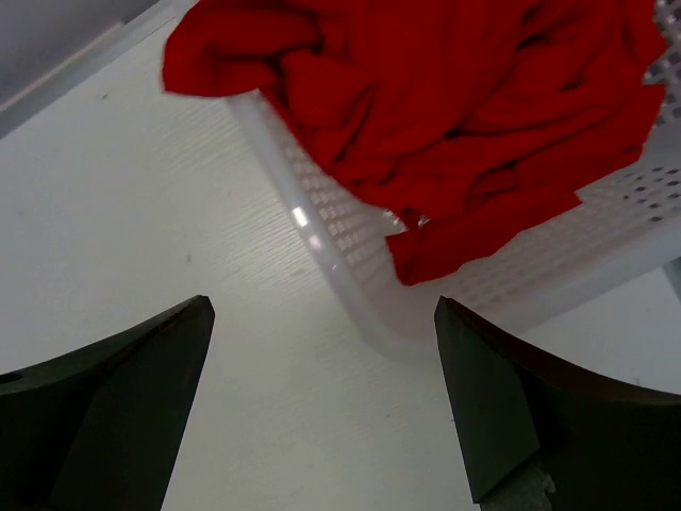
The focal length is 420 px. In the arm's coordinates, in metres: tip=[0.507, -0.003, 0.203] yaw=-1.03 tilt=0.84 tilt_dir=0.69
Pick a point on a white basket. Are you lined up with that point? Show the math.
White basket: pixel (341, 250)
Where the gripper would land if it went straight down: (354, 283)
Gap right in the image ≈ -0.009 m
Gap up in the image ≈ 0.018 m
Image right, in the arm's axes = (cos(yaw), sin(yaw)) = (cos(-1.03), sin(-1.03)) = (0.515, -0.857)
Image up, in the arm's axes = (-sin(yaw), cos(yaw)) = (0.857, 0.515)
Move = gap right · image right + gap up · image up = -0.009 · (0.515, -0.857) + 0.018 · (0.857, 0.515) = (0.011, 0.017) m
New position = tip + move = (0.507, -0.003) + (0.011, 0.017) = (0.518, 0.014) m
Length of the move = √(0.011² + 0.017²) = 0.02025 m
Lined up (within 0.02 m)? 0.02025 ≥ 0.02, so no
